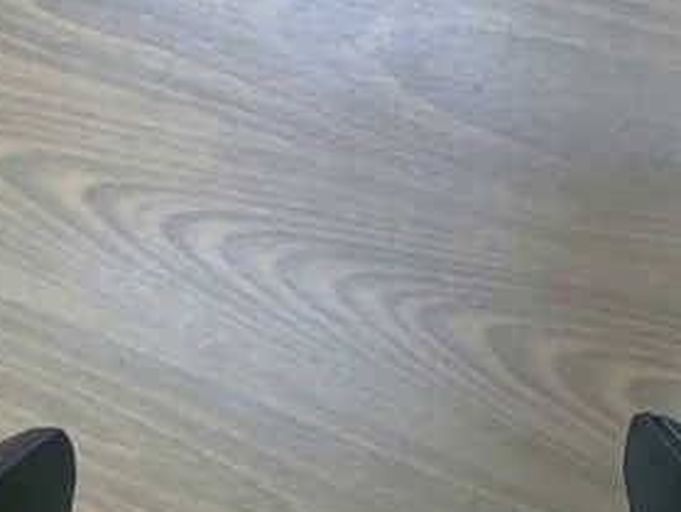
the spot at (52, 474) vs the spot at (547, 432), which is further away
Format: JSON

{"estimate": "spot at (547, 432)"}

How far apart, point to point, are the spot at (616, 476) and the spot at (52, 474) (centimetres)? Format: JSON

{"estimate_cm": 17.3}

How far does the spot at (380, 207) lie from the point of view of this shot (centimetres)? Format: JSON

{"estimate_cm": 28.1}

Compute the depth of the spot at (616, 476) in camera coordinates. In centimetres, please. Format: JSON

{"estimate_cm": 26.3}

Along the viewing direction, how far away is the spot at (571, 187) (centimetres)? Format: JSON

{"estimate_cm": 26.2}

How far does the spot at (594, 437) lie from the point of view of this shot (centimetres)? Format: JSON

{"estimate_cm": 26.4}

